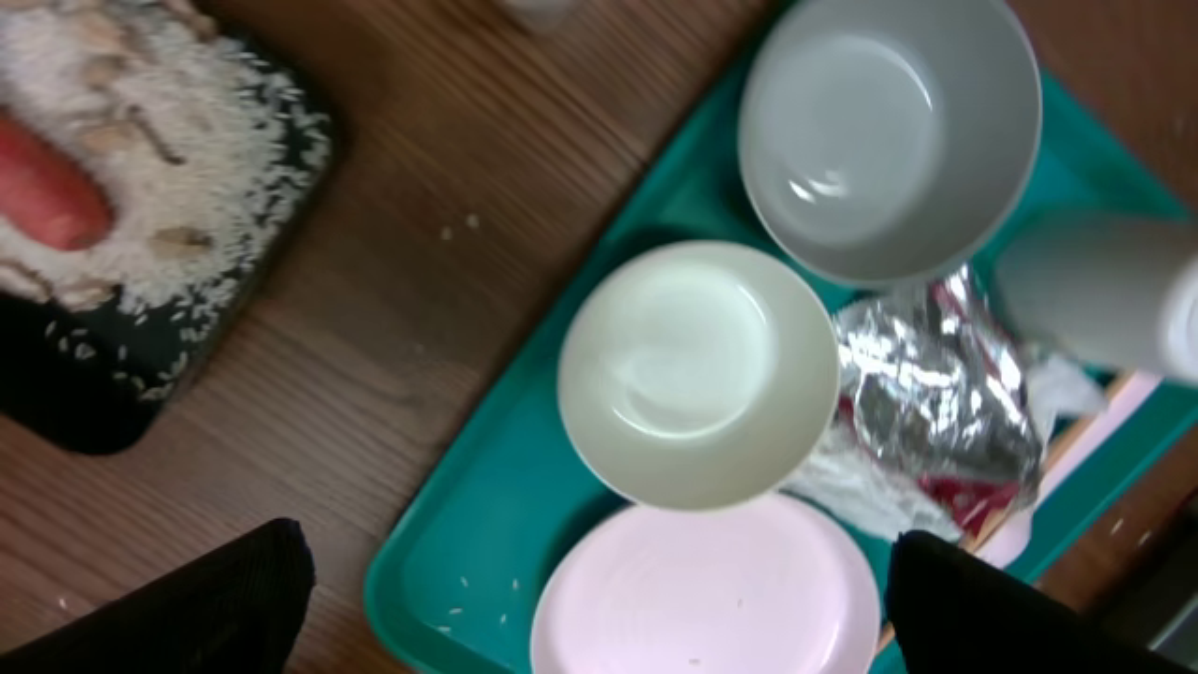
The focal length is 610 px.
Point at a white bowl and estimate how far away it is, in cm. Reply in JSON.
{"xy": [701, 367], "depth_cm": 29.7}
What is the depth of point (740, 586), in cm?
33.4
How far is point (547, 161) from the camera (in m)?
0.28
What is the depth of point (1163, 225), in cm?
24.1
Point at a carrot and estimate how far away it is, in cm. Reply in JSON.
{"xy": [51, 199], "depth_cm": 23.7}
